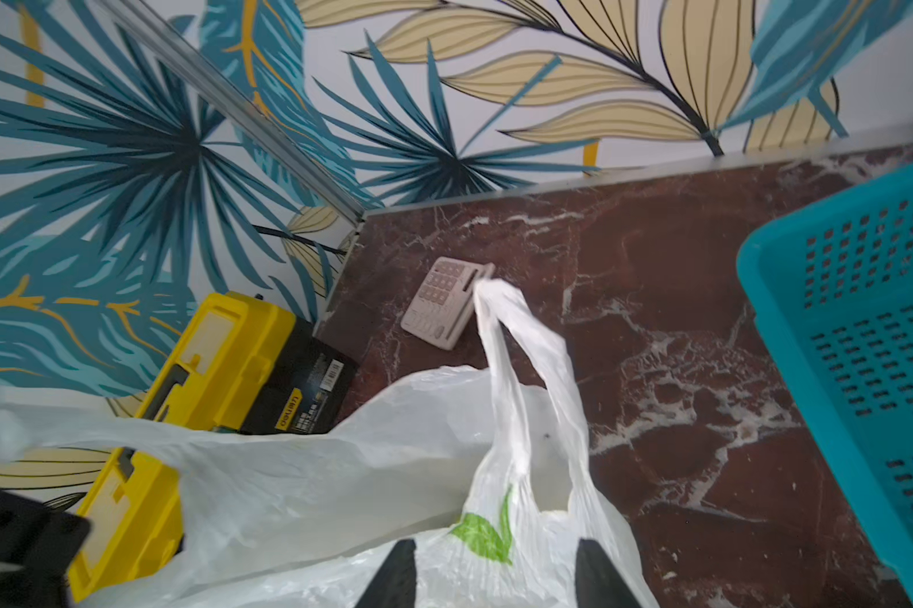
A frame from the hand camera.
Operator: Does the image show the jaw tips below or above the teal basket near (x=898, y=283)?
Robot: below
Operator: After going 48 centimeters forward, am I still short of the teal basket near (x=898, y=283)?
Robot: nope
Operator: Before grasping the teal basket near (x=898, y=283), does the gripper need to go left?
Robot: nope
